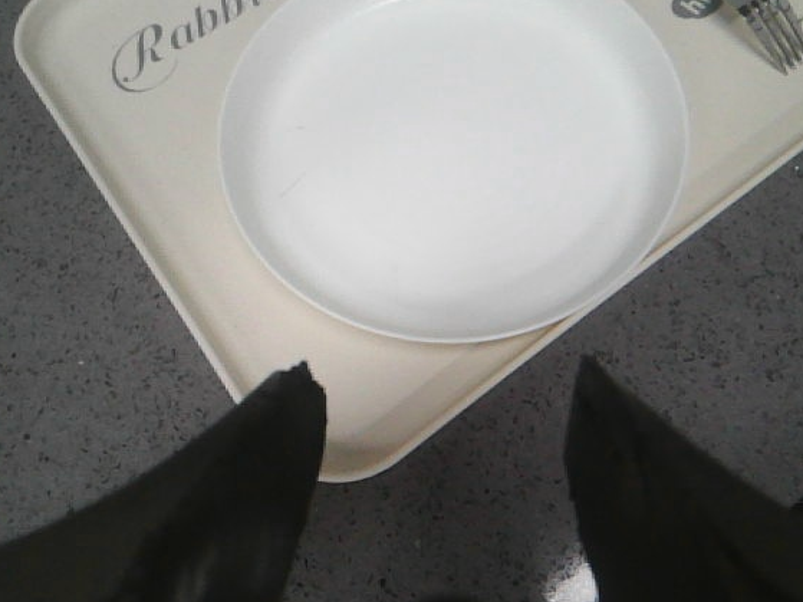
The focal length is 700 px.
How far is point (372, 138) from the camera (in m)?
0.297
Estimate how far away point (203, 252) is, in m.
0.280
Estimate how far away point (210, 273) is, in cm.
27.6
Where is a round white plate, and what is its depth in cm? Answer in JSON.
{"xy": [454, 121], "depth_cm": 29.9}
